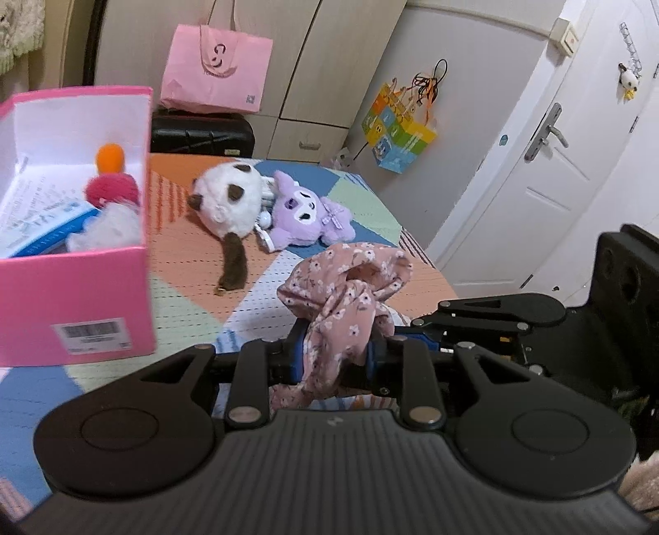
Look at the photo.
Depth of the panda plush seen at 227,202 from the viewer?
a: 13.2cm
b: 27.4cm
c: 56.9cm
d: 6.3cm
b
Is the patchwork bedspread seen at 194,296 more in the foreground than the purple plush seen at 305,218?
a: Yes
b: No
a
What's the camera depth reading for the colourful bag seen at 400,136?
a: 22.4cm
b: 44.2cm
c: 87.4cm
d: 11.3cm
c
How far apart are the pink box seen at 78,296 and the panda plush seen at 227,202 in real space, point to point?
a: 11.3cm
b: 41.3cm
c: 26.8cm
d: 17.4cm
d
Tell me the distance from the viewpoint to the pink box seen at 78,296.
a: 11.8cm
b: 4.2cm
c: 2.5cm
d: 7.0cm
a
